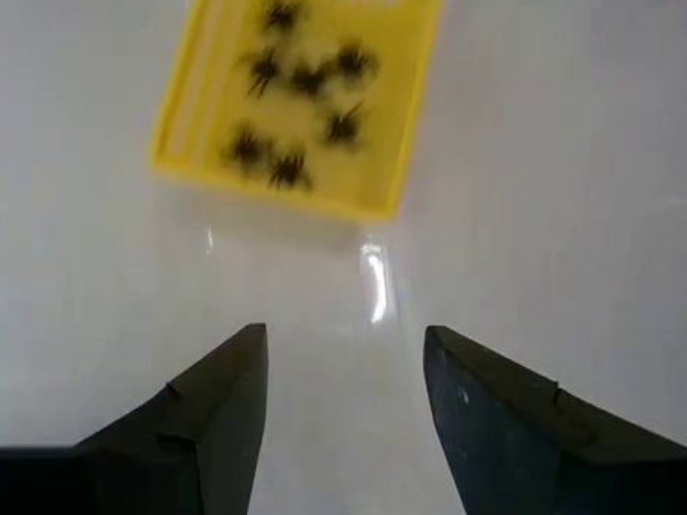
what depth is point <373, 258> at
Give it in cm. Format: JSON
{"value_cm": 27.2}
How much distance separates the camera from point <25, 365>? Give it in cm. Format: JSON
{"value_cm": 24.4}
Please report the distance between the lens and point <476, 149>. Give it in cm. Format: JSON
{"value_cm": 28.6}
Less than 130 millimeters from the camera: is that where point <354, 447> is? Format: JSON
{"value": false}
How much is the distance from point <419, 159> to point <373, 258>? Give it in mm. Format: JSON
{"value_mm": 62}
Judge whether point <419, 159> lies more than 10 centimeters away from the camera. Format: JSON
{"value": true}
